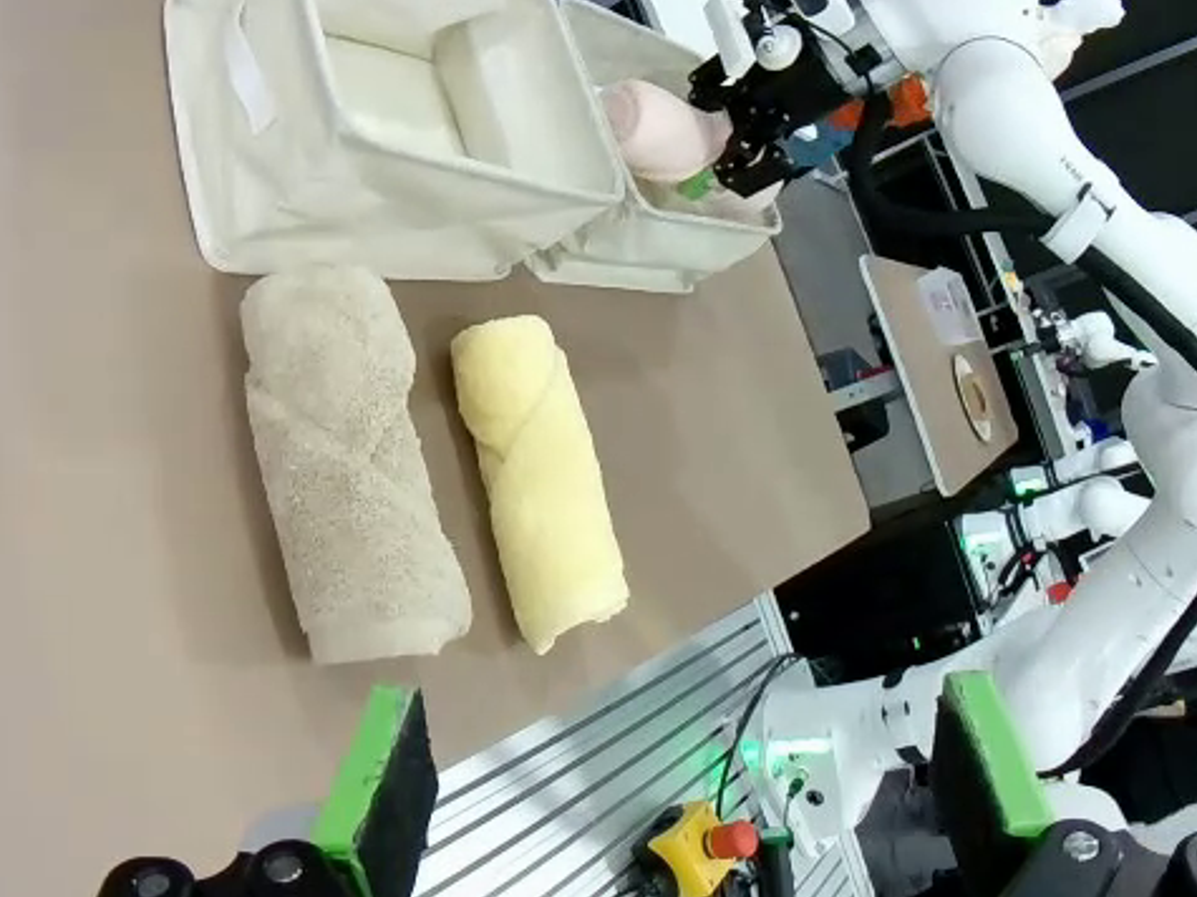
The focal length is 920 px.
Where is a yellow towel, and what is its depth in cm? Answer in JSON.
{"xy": [543, 479], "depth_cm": 58.0}
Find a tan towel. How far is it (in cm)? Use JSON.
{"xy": [349, 462], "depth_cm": 42.8}
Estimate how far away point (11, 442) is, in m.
0.348
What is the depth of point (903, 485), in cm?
294.9
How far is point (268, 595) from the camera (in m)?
0.448
